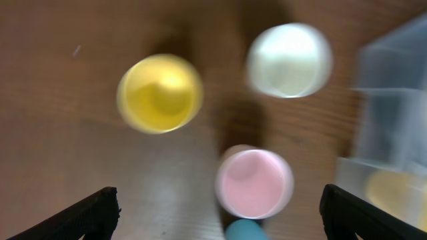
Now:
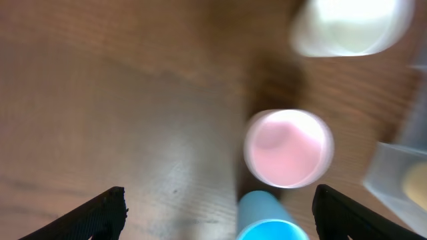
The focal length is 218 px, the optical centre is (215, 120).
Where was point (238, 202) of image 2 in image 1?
[224, 233]
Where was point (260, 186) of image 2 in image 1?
hidden
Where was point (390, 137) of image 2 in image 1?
[347, 152]
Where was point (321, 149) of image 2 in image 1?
[283, 178]
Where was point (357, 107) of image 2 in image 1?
[315, 129]
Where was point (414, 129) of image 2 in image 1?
[365, 141]
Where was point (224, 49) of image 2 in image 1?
hidden
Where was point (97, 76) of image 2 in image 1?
[77, 137]
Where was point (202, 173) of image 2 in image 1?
[187, 211]
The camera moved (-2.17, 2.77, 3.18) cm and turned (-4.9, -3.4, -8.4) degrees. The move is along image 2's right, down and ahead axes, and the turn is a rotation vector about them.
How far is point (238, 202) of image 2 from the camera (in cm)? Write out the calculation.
Match in image 1: (224, 233)
Lens distortion: small
Without the rotation = (224, 233) rotated by (4.9, 3.4, 8.4) degrees = (222, 212)
Disparity in x = 222 − 238 = -16 px
Pixels from centre = 222 − 215 = 7 px
Depth = (focal length × move right − pixels from centre × move ahead) / disparity = (218 × (-2.17) − 7 × 3.18) / (-16) = (-473.06 − 22.26) / (-16) = -495.32 / (-16) = 31.0 cm
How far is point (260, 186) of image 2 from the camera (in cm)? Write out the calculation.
Match in image 1: hidden, so can't triangulate
Depth by eye ≈ 30.1 cm
